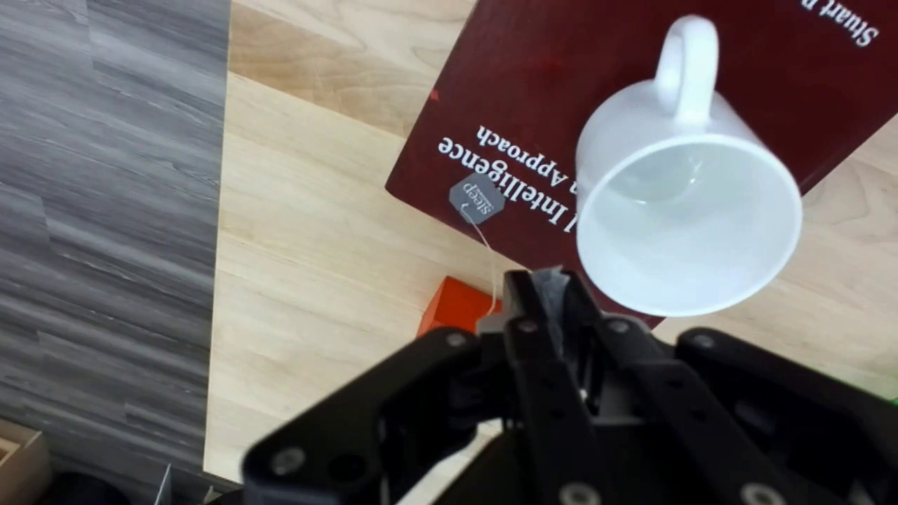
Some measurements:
Q1. Suppose the grey tag at (477,198) is pushed on its right side, camera view. Does it slide toward the mug at (691,231)?
A1. no

Q2. If the mug at (691,231) stays put and the grey tag at (477,198) is nudged so they touch, which way is the grey tag at (477,198) nudged, right or left, as the camera sees it?
A2. right

